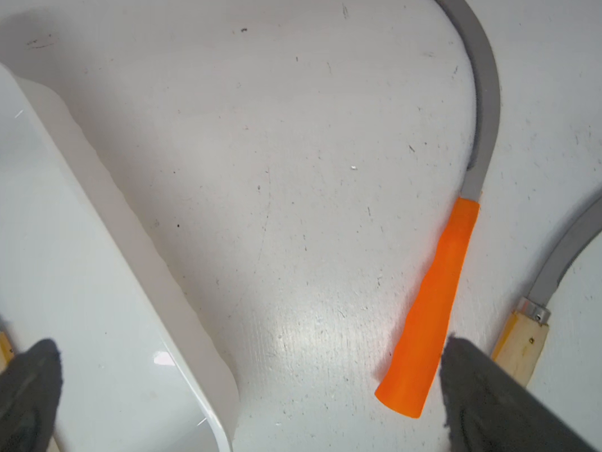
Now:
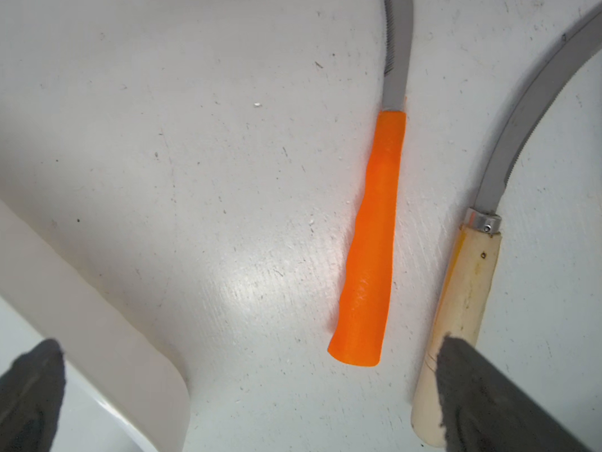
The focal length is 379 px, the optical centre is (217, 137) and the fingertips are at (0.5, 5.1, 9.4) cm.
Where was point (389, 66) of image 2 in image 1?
[471, 163]
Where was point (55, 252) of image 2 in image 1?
[154, 248]
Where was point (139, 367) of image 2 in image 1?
[210, 363]
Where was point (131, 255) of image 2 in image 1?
[216, 266]
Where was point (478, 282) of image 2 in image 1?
[523, 364]
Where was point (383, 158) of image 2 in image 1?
[454, 237]
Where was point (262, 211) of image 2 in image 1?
[338, 256]
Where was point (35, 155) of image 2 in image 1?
[158, 163]
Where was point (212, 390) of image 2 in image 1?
[256, 407]
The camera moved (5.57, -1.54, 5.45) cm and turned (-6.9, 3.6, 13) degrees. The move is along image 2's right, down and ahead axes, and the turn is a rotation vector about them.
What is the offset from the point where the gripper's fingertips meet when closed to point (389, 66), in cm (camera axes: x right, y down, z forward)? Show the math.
In image 1: (471, 163)
Lens distortion: small
Corrected for the turn = (471, 163) rotated by (6.9, -3.6, -13) degrees = (434, 64)
Disparity in x = 434 − 389 = 45 px
Pixels from centre = 434 − 217 = 217 px
Depth = (focal length × move right − pixels from centre × move ahead) / disparity = (379 × 5.57 − 217 × 5.45) / 45 = (2111.03 − 1182.65) / 45 = 928.38 / 45 = 20.6 cm
Right of the camera ≈ 9.4 cm
Down from the camera ≈ -3.7 cm
From the fingertips = (right, down, depth) − fingertips = (9.4, -3.7, 20.6) − (0.5, 5.1, 9.4) = (8.9, -8.8, 11.2) cm
Between the fingers? no
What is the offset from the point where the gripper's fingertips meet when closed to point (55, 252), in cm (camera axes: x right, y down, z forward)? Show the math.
In image 1: (154, 248)
Lens distortion: small
Corrected for the turn = (154, 248) rotated by (6.9, -3.6, -13) degrees = (153, 215)
Disparity in x = 153 − 55 = 98 px
Pixels from centre = 153 − 217 = -64 px
Depth = (focal length × move right − pixels from centre × move ahead) / disparity = (379 × 5.57 − (-64) × 5.45) / 98 = (2111.03 − (-348.8)) / 98 = 2459.83 / 98 = 25.1 cm
Right of the camera ≈ -10.8 cm
Down from the camera ≈ 7.1 cm
From the fingertips = (right, down, depth) − fingertips = (-10.8, 7.1, 25.1) − (0.5, 5.1, 9.4) = (-11.3, 2.0, 15.7) cm
Between the fingers? no
